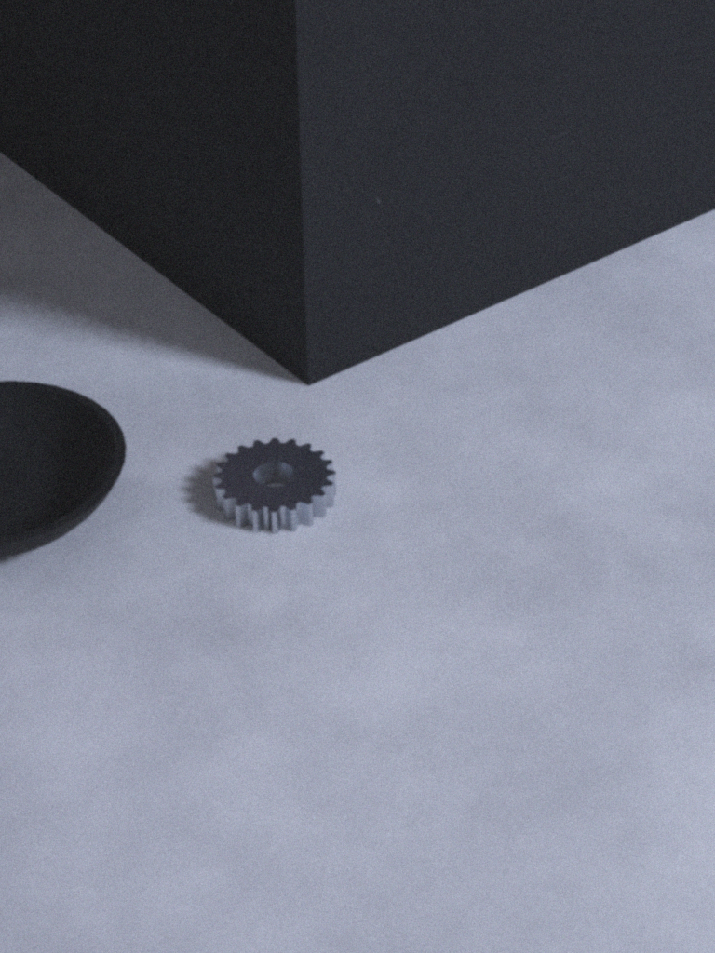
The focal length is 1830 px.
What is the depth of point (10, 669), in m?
0.48
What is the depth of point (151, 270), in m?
0.64
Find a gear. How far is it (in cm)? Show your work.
Location: (279, 502)
Opposite edges: (213, 486), (335, 486)
Span in pixels = 335 - 213 = 122 px
True span ~ 3.5 cm
Depth = focal length * true span / span in pixels = 1830 * 3.5 / 122 = 52.5 cm
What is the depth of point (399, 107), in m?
0.54
